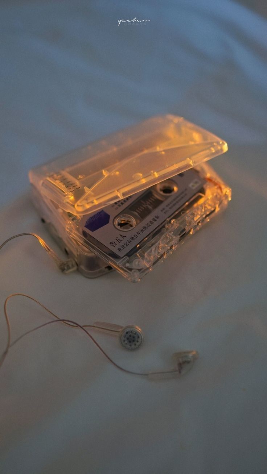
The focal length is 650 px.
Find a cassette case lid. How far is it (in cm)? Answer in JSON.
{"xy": [124, 163], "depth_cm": 44.4}
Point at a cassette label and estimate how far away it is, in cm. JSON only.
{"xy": [140, 212], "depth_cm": 44.0}
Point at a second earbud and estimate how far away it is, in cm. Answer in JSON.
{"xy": [123, 334], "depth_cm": 39.2}
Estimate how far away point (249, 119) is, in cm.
53.3
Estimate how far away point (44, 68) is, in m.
0.568
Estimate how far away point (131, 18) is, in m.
0.614
